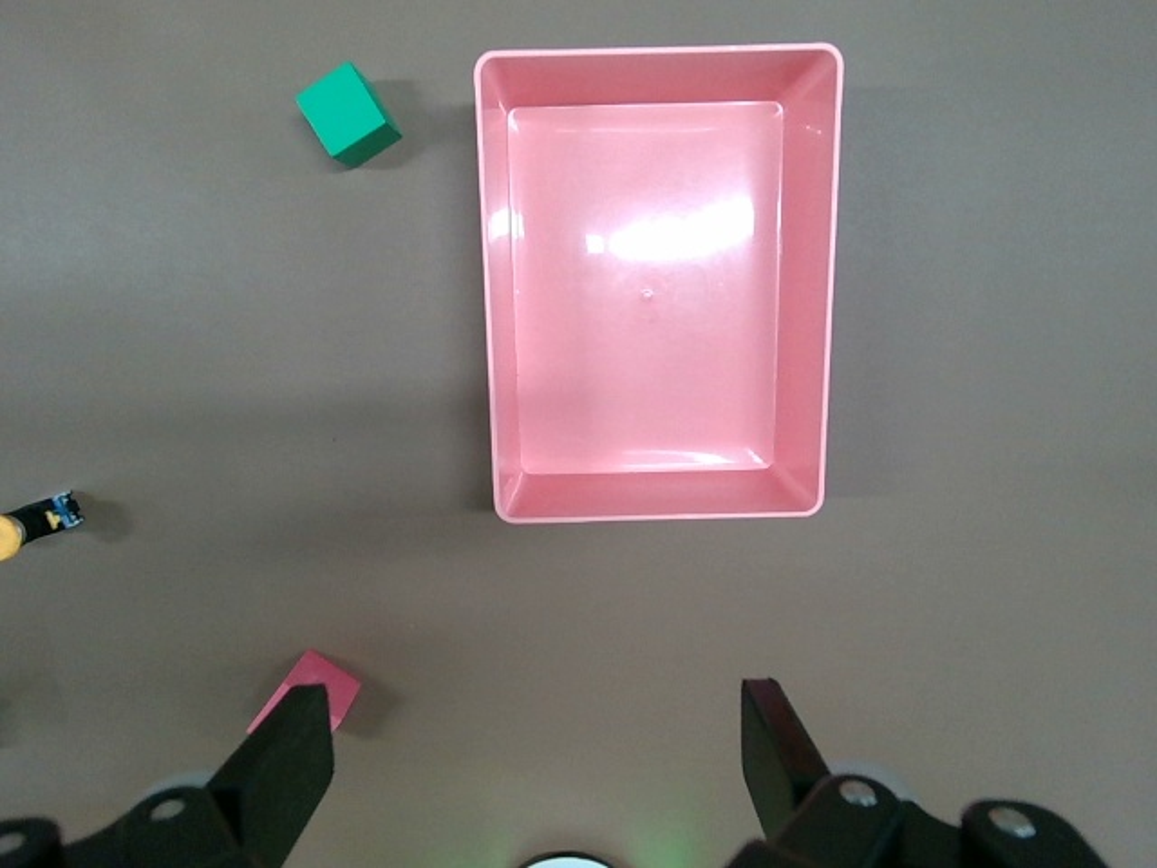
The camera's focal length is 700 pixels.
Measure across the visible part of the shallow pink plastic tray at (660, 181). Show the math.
True span ≈ 32.1 cm
Edges: (658, 49), (668, 516)
Span in the image = √((668 - 658)² + (516 - 49)²) = 467 px
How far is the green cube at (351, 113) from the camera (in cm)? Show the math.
True span ≈ 5.0 cm
Edges: (318, 135), (376, 98)
Span in the image = √((376 - 318)² + (135 - 98)²) = 69 px
Depth = focal length × true span / span in the image = 700 × 5.0 / 69 = 50.7 cm
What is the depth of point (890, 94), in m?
0.543
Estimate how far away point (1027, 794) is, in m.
0.671
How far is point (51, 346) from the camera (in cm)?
58.5
